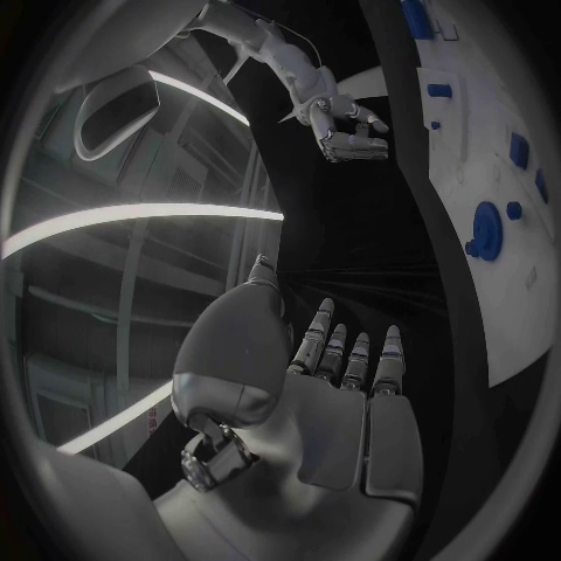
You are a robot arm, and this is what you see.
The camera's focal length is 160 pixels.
> How far is the spot at pixel (x=282, y=146) from me, looking through this camera? Tell me briefly.
I'd say 4.5 feet.
> Where along the depth axis is the spot at pixel (x=262, y=136), counting from the camera? Tell me briefly.
About 4.5 feet.
> dist the spot at pixel (x=275, y=171) to the spot at pixel (x=300, y=143)? Tell me briefly.
They're about 1.4 feet apart.
